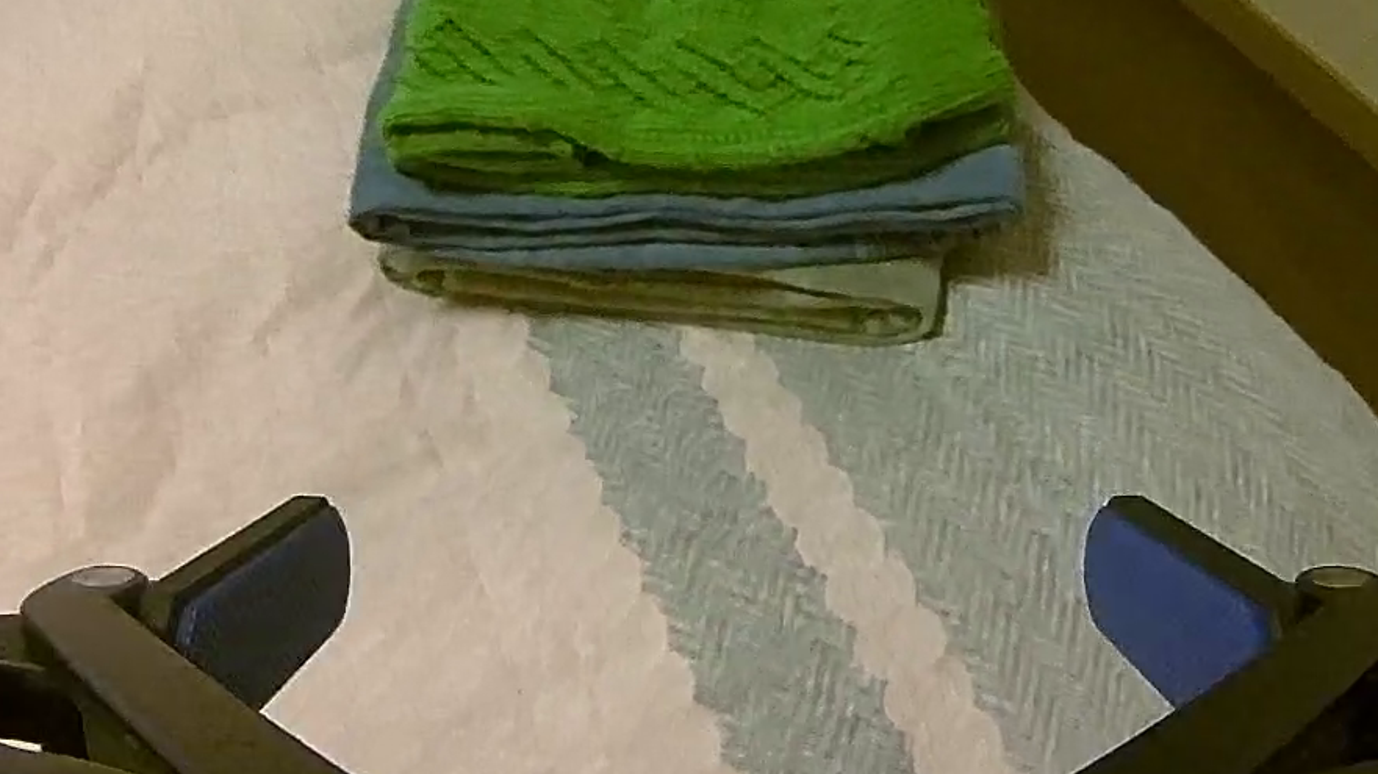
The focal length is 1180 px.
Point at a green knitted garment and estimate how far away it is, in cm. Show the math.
Pixel: (601, 28)
Edge pixels: (407, 24), (998, 45)
Size in the image = √((998 − 407)² + (45 − 24)²) = 591 px
True size ≈ 27.6 cm
Distance = focal length × true size ÷ size in the image = 1180 × 27.6 ÷ 591 = 55.1 cm
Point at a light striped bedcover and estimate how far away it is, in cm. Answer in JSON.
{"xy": [2, 149], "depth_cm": 71.4}
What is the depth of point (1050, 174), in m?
0.626
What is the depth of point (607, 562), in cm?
49.9
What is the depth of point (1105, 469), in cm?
50.2
